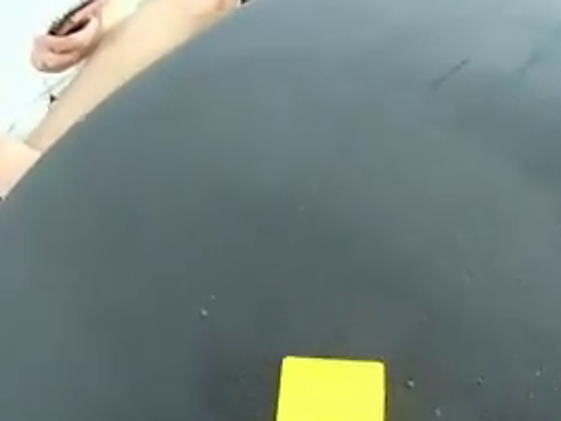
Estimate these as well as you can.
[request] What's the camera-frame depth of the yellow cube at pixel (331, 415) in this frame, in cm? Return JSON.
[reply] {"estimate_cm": 11.3}
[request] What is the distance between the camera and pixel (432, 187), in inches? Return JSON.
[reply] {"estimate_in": 7.5}
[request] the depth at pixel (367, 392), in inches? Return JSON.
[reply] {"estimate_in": 4.5}
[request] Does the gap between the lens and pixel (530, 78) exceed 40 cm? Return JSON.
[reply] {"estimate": false}
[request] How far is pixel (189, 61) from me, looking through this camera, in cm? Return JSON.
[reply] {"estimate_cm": 29.2}
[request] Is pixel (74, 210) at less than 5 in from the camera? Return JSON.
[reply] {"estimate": false}
